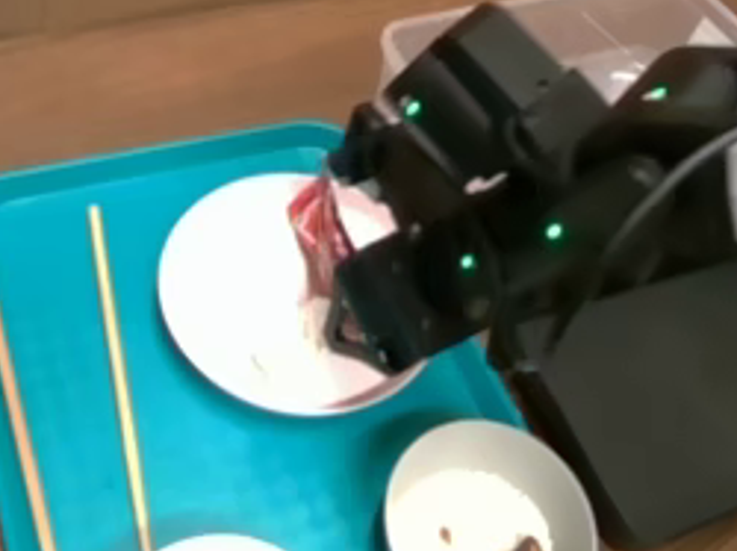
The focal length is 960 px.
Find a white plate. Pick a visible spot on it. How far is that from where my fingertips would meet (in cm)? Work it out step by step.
Where the fingertips would meet: pixel (380, 509), depth ~ 9.5 cm
White plate: pixel (246, 319), depth ~ 61.3 cm
Forward = object depth - fingertip depth = 61.3 - 9.5 = 51.8 cm
Right of the fingertips ~ -9.1 cm
Down from the fingertips ~ 6.1 cm
Total distance = sqrt(forward**2 + right**2 + down**2) = sqrt(51.8**2 + (-9.1)**2 + 6.1**2) = 52.9 cm
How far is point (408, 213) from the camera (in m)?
0.503
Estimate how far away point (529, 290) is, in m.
0.444
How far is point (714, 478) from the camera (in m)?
0.621
